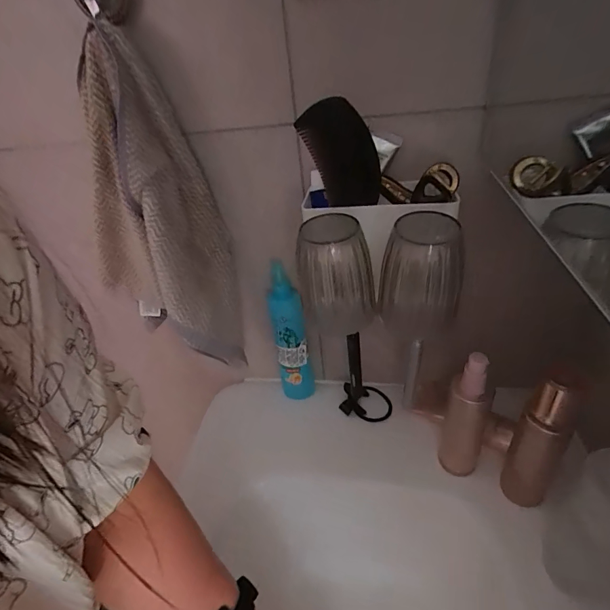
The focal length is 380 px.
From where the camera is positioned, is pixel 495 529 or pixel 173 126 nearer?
pixel 173 126

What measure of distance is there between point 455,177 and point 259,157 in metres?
0.204

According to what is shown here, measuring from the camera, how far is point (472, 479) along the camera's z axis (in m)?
0.433

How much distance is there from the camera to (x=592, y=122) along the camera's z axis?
346mm

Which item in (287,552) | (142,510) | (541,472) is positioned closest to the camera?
(142,510)

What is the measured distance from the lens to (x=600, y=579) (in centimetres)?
33.6

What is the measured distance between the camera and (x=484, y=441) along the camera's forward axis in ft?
1.518

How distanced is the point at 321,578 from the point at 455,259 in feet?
1.212

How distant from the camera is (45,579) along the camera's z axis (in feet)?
0.632

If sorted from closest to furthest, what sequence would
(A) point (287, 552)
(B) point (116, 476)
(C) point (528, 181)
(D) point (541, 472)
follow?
(B) point (116, 476), (C) point (528, 181), (D) point (541, 472), (A) point (287, 552)

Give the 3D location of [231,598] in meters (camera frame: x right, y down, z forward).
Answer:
(-0.059, 0.236, 0.309)

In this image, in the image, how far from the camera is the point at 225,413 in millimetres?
539

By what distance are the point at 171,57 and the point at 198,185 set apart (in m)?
0.134

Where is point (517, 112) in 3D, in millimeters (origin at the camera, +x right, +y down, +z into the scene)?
(190, -173, 344)

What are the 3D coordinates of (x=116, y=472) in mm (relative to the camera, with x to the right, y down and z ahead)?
(-119, 106, 243)

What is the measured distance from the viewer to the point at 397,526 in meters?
0.427

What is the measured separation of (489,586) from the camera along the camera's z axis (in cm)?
37.8

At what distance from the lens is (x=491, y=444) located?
1.518 ft

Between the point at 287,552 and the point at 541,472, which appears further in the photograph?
the point at 287,552

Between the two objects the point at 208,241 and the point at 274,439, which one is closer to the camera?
the point at 208,241

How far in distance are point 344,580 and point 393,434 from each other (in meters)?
0.167

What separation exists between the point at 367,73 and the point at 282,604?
51.7 cm

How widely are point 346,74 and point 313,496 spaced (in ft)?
1.415
